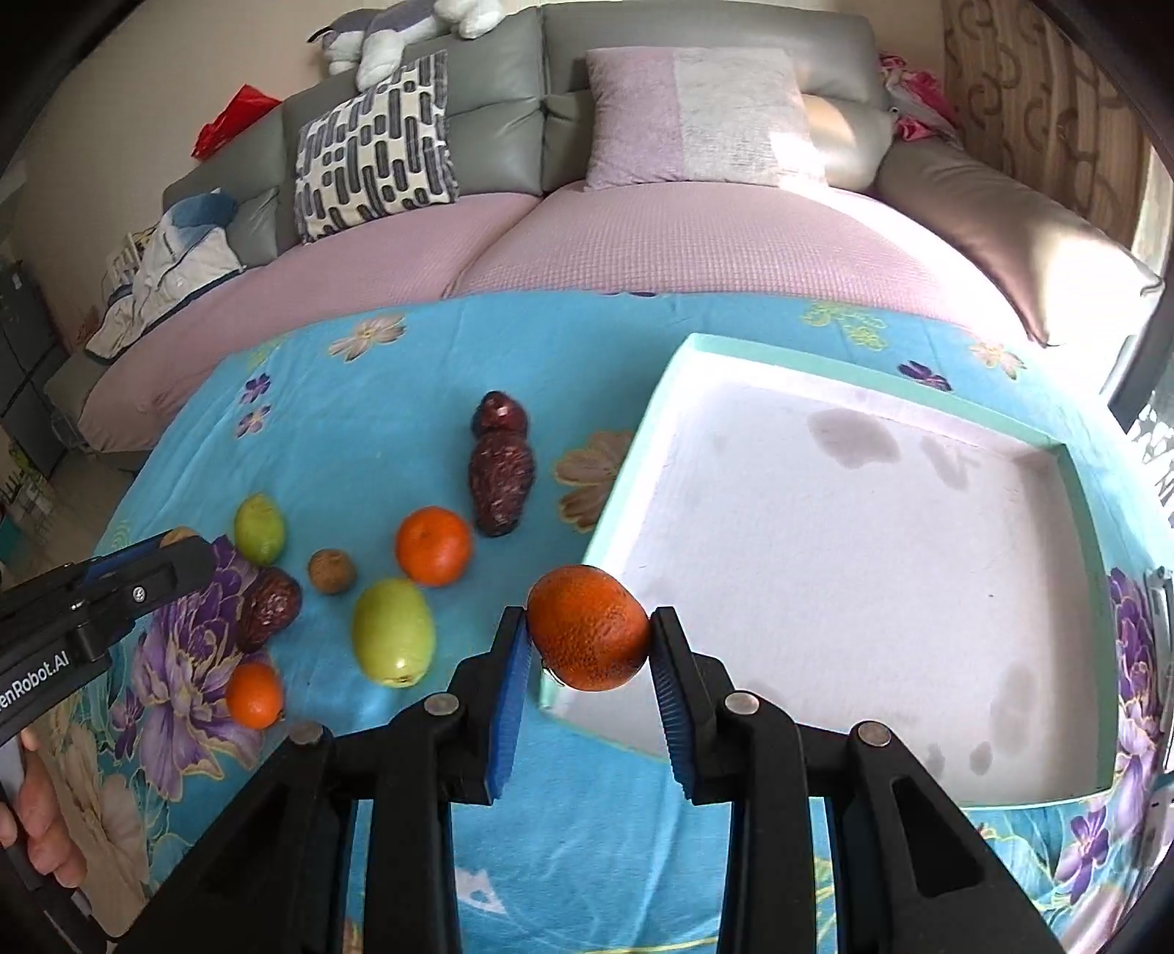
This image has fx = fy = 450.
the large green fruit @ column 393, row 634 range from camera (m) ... 0.171
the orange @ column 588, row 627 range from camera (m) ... 0.106
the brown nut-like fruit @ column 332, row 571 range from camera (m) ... 0.207
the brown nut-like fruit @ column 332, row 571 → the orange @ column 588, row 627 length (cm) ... 16.7
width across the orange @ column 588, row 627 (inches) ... 1.4
